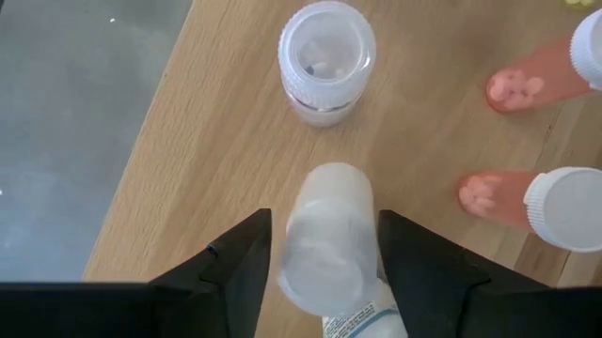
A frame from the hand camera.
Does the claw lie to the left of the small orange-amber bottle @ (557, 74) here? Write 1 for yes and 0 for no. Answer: 1
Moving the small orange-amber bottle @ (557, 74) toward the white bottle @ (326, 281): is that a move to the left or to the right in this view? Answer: left
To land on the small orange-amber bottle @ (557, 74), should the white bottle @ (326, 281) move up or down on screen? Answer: up
